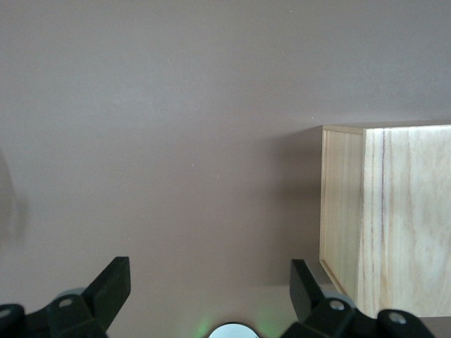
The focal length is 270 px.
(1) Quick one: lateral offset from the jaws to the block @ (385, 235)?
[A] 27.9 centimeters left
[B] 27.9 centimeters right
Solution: [B]
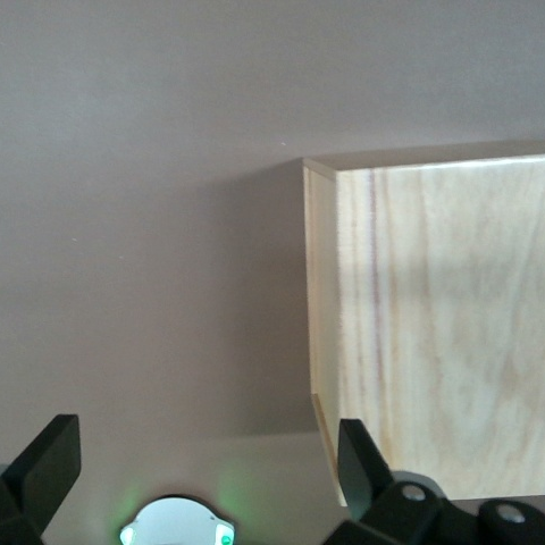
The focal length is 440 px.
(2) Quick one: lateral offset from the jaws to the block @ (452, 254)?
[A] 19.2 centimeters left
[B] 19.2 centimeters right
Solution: [B]
